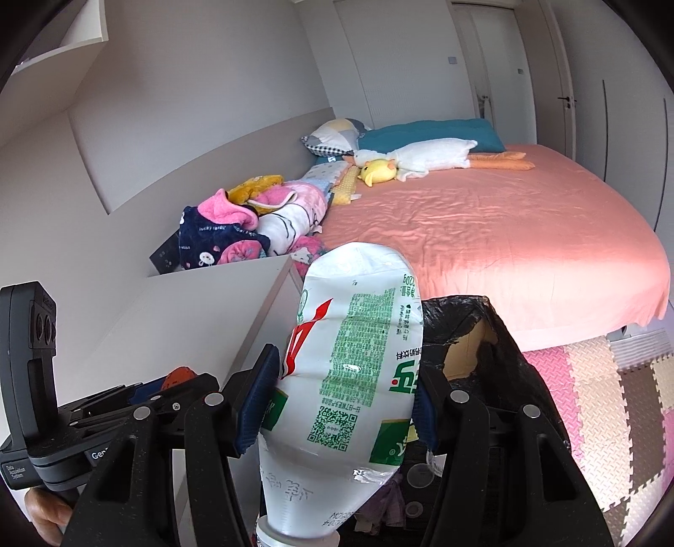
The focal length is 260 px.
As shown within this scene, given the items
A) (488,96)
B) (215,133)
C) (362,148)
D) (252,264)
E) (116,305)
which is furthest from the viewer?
(488,96)

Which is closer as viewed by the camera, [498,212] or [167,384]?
[167,384]

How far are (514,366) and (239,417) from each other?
321 mm

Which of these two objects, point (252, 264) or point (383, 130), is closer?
point (252, 264)

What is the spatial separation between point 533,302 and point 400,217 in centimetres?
61.1

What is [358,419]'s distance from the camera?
0.245 ft

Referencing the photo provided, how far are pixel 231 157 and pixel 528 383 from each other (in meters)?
1.187

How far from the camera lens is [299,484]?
70 millimetres

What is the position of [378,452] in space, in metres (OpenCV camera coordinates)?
(0.013, 0.056, 0.072)

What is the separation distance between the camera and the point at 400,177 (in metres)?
1.302

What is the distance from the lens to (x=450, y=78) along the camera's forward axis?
1.860 meters

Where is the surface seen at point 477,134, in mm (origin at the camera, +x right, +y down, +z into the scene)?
(903, -965, 1297)

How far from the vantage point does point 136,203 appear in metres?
0.546

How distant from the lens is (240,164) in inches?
39.74

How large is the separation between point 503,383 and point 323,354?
1.115ft

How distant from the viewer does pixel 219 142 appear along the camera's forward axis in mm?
870

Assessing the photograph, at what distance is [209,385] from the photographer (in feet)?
0.478

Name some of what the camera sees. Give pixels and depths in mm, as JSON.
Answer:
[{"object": "bin", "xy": [497, 337], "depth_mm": 309}]
